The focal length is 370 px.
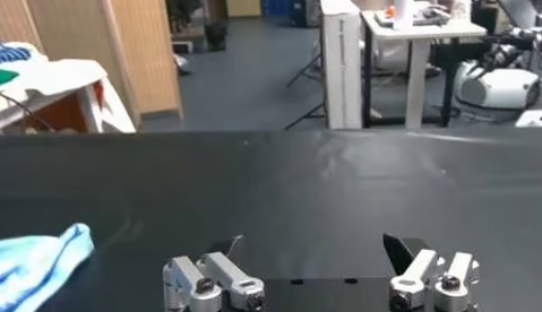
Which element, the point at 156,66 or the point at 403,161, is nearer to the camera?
the point at 403,161

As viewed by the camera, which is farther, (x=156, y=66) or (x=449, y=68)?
(x=156, y=66)

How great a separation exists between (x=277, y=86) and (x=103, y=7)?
5.426 ft

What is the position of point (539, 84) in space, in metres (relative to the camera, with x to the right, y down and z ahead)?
(1.837, -0.492, 2.406)

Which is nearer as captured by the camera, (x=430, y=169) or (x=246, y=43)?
(x=430, y=169)

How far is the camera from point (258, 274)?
13.53 inches

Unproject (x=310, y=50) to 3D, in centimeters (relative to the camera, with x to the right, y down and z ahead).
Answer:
(47.9, -126.7, 444.4)

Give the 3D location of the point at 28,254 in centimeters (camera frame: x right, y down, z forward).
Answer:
(-23.2, 9.5, 37.3)

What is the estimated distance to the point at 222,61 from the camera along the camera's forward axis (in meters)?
4.34

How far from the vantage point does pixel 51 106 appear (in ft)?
4.06

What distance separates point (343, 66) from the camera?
1234 millimetres

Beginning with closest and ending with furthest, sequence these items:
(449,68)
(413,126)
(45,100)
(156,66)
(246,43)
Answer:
(45,100)
(413,126)
(449,68)
(156,66)
(246,43)

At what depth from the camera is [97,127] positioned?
128.5cm

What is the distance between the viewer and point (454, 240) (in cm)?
35.3

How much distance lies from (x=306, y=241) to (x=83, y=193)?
30.7cm

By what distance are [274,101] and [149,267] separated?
108.82 inches

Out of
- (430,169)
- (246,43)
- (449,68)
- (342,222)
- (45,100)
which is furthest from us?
(246,43)

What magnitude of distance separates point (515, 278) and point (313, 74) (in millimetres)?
3446

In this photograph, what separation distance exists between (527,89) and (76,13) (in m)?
2.84

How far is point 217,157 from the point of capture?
55.0 cm

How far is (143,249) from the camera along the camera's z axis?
1.280ft

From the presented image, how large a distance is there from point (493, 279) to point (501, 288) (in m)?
0.01

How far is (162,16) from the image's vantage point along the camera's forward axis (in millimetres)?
2566
